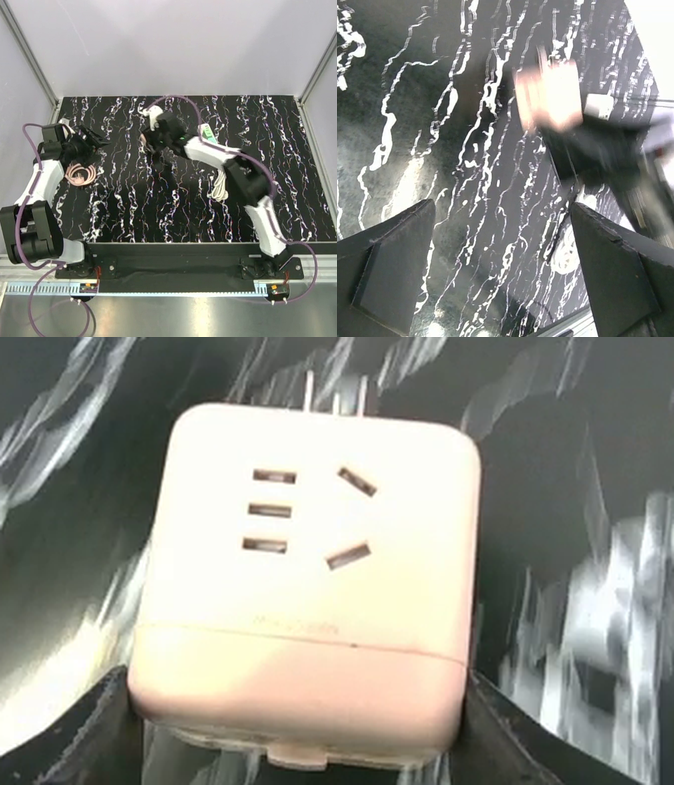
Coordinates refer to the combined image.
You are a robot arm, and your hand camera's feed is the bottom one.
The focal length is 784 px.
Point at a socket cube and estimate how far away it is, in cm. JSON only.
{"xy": [311, 571], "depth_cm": 12.8}
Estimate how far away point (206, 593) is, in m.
0.127
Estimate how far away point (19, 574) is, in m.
0.210
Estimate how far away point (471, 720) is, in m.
0.122
